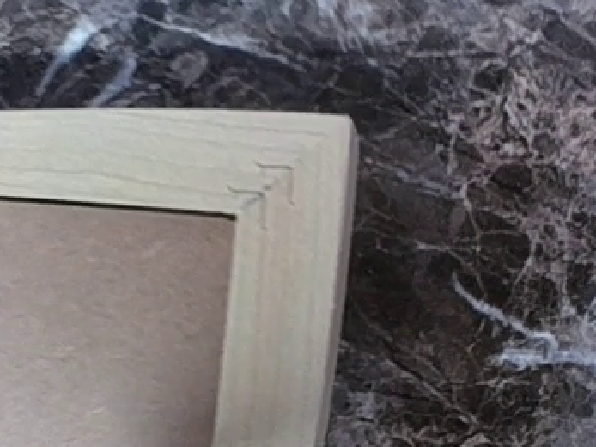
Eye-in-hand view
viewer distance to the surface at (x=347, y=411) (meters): 0.121
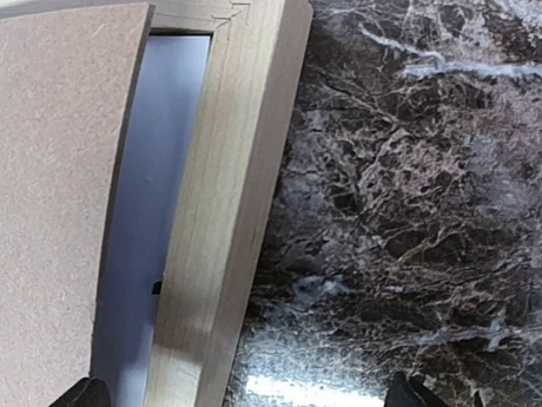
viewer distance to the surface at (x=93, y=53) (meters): 0.089
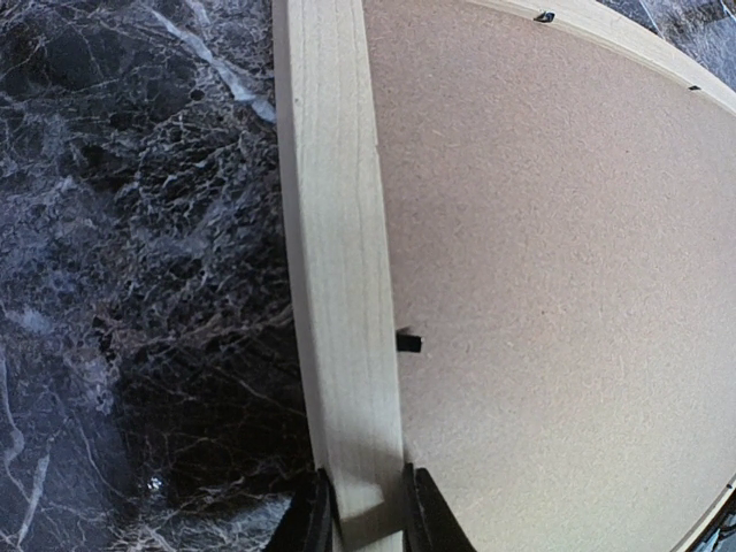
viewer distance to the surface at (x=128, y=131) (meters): 0.086
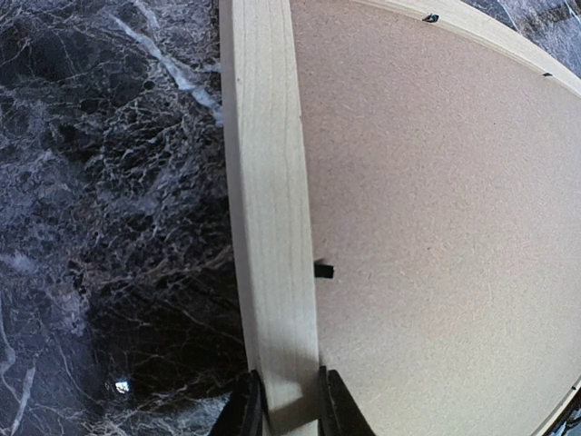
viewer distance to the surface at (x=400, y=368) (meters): 0.113
